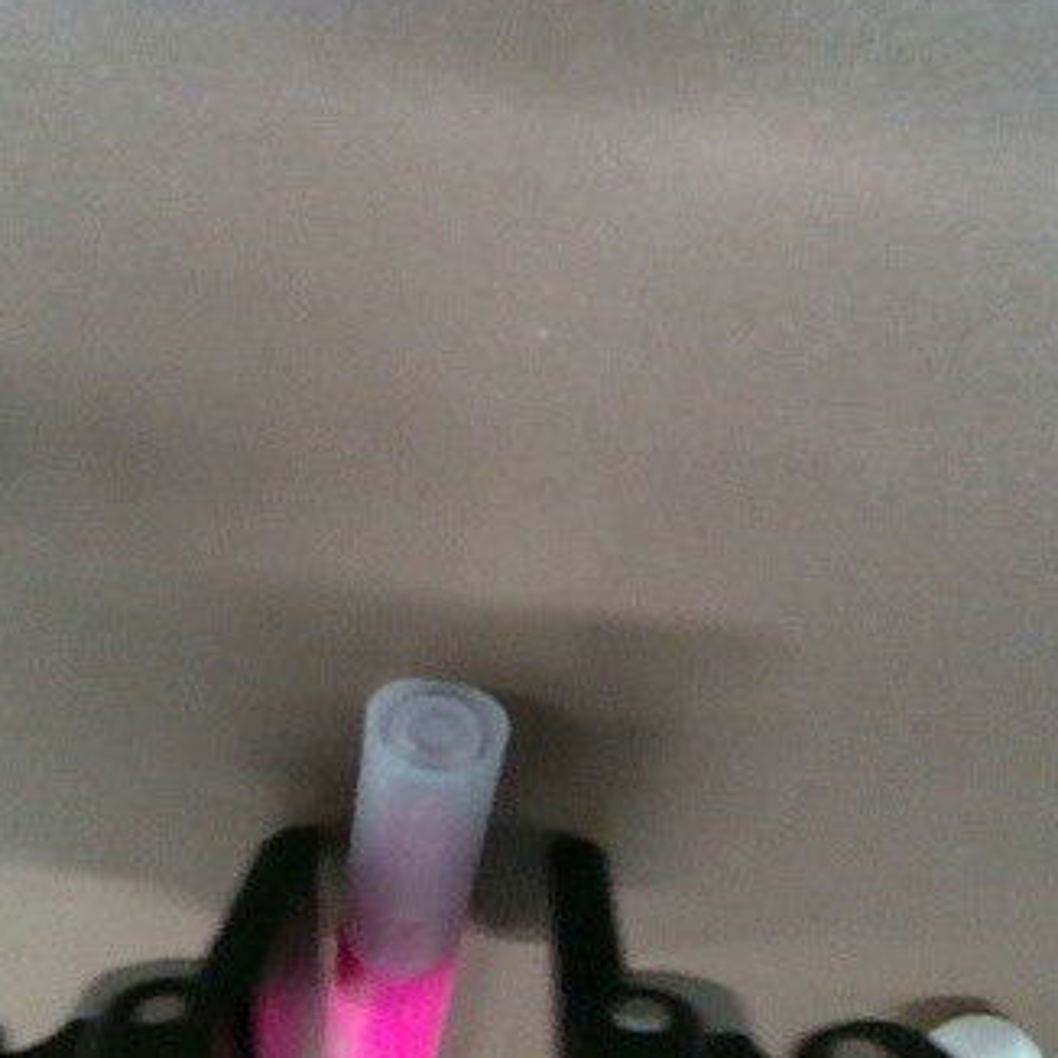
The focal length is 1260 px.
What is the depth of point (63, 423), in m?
0.123
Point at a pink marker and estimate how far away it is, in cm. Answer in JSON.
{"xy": [433, 735], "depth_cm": 13.6}
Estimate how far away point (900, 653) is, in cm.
13.4
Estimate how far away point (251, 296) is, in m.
0.114
